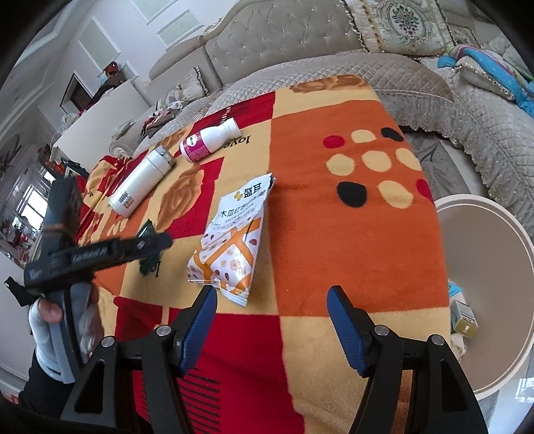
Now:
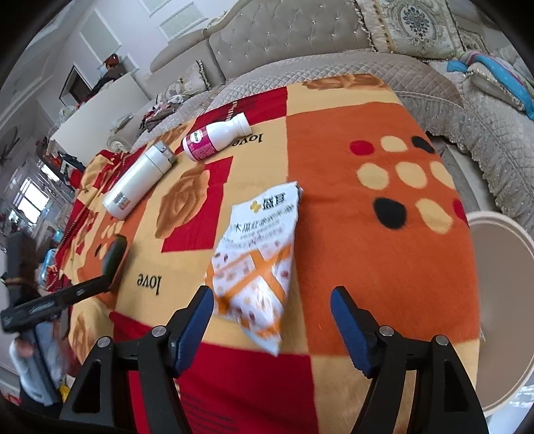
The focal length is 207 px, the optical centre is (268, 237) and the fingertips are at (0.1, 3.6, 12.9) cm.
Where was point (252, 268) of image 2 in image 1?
[229, 239]
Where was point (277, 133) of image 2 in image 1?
[263, 134]
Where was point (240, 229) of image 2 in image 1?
[226, 215]
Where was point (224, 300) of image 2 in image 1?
[206, 266]
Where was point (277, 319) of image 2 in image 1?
[246, 277]
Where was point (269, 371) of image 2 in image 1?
[244, 331]
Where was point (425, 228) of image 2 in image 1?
[385, 205]
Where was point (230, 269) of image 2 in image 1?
[214, 243]
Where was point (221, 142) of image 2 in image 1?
[214, 144]
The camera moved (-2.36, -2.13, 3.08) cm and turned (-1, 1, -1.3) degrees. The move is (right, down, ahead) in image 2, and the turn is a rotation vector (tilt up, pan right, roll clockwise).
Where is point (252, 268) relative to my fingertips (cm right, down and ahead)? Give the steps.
Match in image 1: (229, 239)
Lens distortion: small
Without the rotation = (229, 239) rotated by (1, -1, 1.3) degrees = (225, 234)
Shift in y = 234 - 268 = -34 px
Pixels from centre = 234 - 237 = -3 px
Depth = (focal length × move down - pixels from centre × move ahead) / shift = (207 × (-2.13) - (-3) × 3.08) / (-34) = (-440.91 - (-9.24)) / (-34) = -431.67 / (-34) = 12.7 cm
Right of the camera = (x - centre x) × depth / focal length = (252 - 268) × 12.7 / 207 = -1.0 cm
Down from the camera = (y - centre y) × depth / focal length = (268 - 237) × 12.7 / 207 = 1.9 cm
Offset = (right, down, depth) - fingertips = (-1.0, 1.9, 12.7) - (0.1, 3.6, 12.9) = (-1.1, -1.7, -0.2) cm
Between the fingers? maybe
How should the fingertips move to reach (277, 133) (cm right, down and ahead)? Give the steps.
Match in image 1: (263, 134)
Lens distortion: too large to triangulate
Depth by eye ≈ 27.0 cm
Right of the camera ≈ 1.3 cm
Down from the camera ≈ -14.9 cm
Offset = (right, down, depth) - fingertips = (1.3, -14.9, 27.0) - (0.1, 3.6, 12.9) = (1.2, -18.5, 14.1) cm
Between the fingers? no
